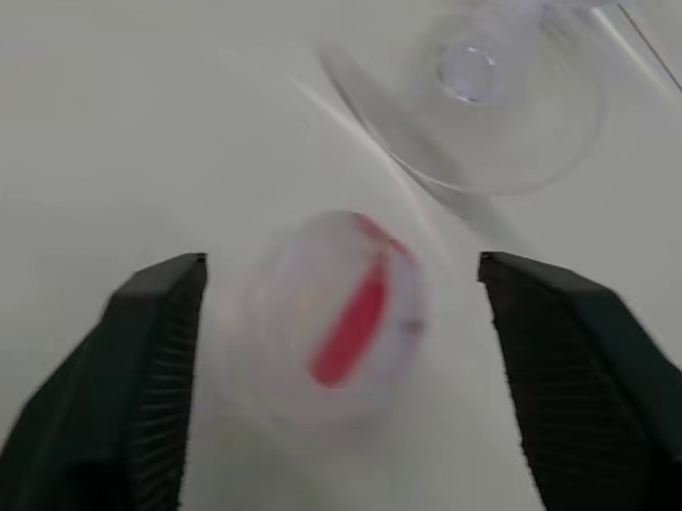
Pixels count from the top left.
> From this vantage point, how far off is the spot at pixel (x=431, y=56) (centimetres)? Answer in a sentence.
Along the camera's viewing axis, the spot at pixel (x=431, y=56) is 19.8 centimetres out.
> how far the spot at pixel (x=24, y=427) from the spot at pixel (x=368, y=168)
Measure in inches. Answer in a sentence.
The spot at pixel (x=24, y=427) and the spot at pixel (x=368, y=168) sit about 5.0 inches from each other.
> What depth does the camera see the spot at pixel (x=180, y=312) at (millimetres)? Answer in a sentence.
The distance from the camera to the spot at pixel (x=180, y=312) is 82 millimetres.
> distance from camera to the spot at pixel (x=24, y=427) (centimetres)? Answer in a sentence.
The distance between the lens and the spot at pixel (x=24, y=427) is 6.2 centimetres.
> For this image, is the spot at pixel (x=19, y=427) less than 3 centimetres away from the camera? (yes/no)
no
